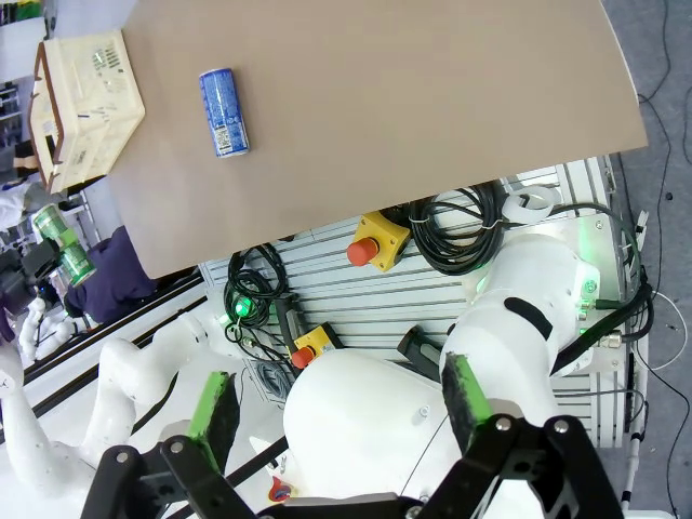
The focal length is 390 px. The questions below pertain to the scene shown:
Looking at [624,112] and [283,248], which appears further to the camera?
[283,248]

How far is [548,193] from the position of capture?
44.7 centimetres

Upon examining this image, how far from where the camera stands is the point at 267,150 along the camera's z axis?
1.846 ft

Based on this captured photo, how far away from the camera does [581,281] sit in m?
0.444

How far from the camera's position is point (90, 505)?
0.069 meters

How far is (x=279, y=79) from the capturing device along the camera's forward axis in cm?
49.2

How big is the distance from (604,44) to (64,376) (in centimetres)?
220.7

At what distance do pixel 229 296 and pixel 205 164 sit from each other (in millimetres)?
391

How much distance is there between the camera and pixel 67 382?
1526mm

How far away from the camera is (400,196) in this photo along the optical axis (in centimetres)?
45.9

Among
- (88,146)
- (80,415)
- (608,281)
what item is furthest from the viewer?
(80,415)

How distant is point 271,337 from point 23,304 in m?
0.611

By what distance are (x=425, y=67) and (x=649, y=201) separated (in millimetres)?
1108

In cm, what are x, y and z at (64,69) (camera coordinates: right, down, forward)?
(-59.3, -41.4, 59.5)

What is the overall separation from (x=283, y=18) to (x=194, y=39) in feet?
0.729

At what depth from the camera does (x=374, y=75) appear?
0.410m

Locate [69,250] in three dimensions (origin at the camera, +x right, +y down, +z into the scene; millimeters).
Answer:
(-417, -25, 489)

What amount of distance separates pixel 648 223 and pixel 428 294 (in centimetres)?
95.9

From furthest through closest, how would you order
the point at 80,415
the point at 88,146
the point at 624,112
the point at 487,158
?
the point at 80,415
the point at 88,146
the point at 487,158
the point at 624,112

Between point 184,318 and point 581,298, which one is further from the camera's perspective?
point 184,318

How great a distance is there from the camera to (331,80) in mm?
446

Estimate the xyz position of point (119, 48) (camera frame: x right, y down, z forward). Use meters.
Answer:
(-0.511, -0.491, 0.681)

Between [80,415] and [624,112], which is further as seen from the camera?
[80,415]
